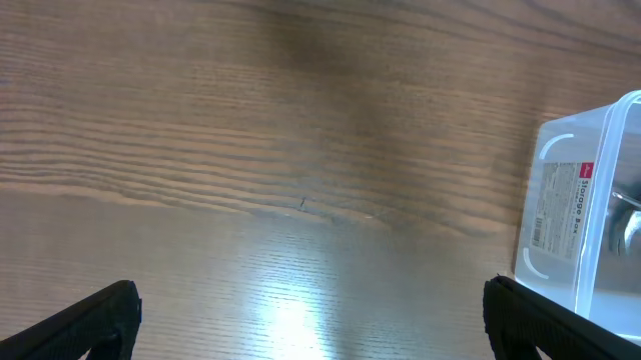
Question: Relative to the camera, is pixel column 384, row 331 nearer than the container at column 586, row 205? (yes/no)
Answer: no

Question: What's the range from the camera to pixel column 202, row 331?
Answer: The distance from the camera to pixel column 202, row 331 is 31.9 centimetres.

Question: What depth does the camera see pixel column 445, row 232 at?
Answer: In this image, the depth of pixel column 445, row 232 is roughly 32.4 centimetres.

Question: Is pixel column 377, row 286 in excess of 53 centimetres from the lens? (yes/no)
Answer: no

Question: Would you say pixel column 97, row 306 or pixel column 136, row 161 is farther from the camera?
Answer: Of pixel column 97, row 306 and pixel column 136, row 161, the one with the larger depth is pixel column 136, row 161.

Question: From this vantage point, how far off is pixel column 246, row 47?
Answer: Pixel column 246, row 47 has a depth from the camera of 30.8 centimetres.

Question: What is the true 3D distance from the container at column 586, row 205 to pixel column 246, row 47?
Answer: The real-world distance between the container at column 586, row 205 and pixel column 246, row 47 is approximately 31.2 centimetres.

